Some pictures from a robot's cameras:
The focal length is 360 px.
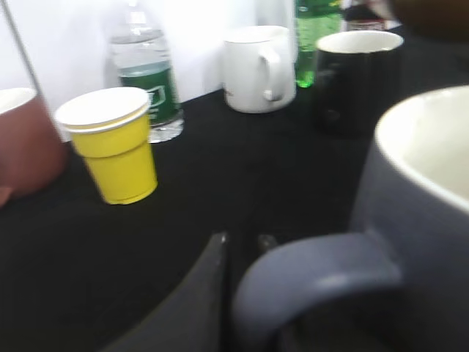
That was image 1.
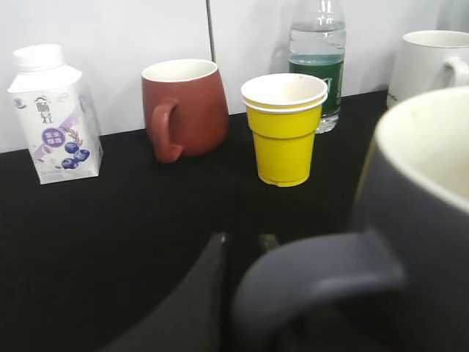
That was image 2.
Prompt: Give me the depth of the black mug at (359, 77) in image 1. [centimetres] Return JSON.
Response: {"result_cm": 33.4}

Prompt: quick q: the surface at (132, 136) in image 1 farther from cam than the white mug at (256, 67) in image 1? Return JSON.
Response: {"result": false}

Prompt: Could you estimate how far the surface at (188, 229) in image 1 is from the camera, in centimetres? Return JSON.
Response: {"result_cm": 27.0}

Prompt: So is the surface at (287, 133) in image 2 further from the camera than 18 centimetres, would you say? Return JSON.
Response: {"result": true}

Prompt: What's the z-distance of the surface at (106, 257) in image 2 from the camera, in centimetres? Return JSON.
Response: {"result_cm": 25.6}

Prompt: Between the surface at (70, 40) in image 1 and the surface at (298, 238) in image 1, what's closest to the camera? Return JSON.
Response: {"result": "surface at (298, 238) in image 1"}

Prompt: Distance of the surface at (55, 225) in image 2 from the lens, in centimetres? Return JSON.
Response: {"result_cm": 29.2}

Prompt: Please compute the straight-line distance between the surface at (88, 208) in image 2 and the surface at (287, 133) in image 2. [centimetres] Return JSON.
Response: {"result_cm": 17.9}

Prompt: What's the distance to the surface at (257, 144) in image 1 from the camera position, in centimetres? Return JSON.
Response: {"result_cm": 37.3}

